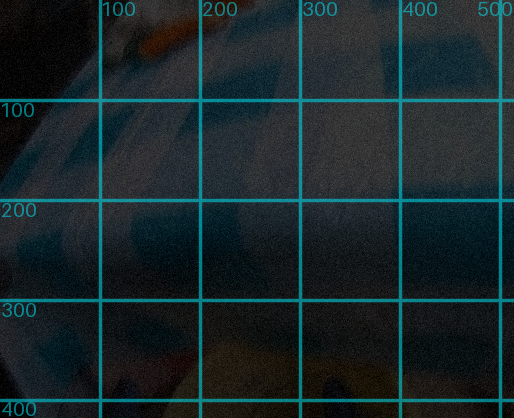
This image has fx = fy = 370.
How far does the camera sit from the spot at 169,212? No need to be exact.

154 mm.

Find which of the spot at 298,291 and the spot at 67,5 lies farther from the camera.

The spot at 67,5.

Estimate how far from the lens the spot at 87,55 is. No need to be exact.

1077 mm.

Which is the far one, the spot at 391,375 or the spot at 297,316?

The spot at 391,375.

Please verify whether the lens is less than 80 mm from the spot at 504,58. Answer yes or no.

No.

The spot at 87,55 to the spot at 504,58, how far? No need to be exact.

1234 mm.

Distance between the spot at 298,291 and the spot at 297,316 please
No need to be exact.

32 mm.

